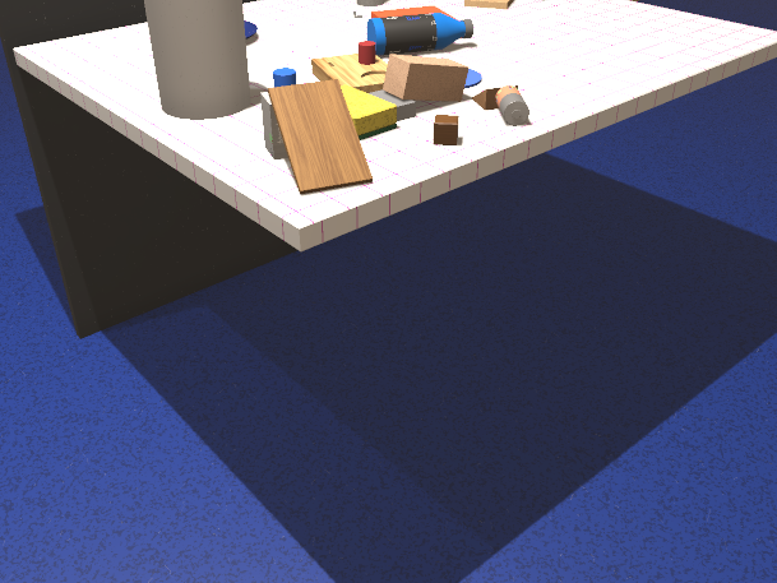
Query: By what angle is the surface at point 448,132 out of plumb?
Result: Approximately 0 deg
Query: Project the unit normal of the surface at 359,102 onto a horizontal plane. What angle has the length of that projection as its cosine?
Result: Approximately 90 deg
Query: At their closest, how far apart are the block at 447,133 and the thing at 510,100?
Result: Approximately 2.7 inches
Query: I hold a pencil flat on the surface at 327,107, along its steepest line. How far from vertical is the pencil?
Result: Approximately 55 deg
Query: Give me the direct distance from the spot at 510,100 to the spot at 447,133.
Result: Approximately 4.4 inches
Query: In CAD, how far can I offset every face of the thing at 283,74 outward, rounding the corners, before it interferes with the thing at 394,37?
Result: Approximately 6.7 inches
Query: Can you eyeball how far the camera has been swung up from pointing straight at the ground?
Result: Approximately 57 deg
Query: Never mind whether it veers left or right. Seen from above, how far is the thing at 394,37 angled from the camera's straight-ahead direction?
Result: Approximately 73 deg
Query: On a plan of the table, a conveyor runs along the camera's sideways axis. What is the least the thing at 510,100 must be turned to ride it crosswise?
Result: Approximately 3 deg
